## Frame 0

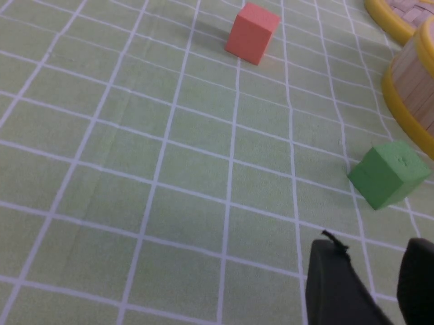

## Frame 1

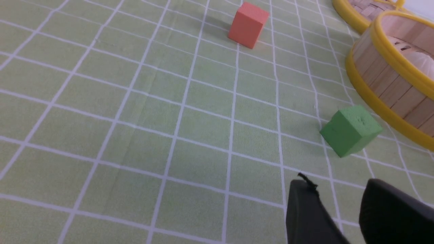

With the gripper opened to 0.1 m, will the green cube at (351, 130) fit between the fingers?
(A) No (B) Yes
(B) Yes
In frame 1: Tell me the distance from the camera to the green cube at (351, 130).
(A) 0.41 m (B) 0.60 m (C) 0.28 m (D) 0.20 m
(C) 0.28 m
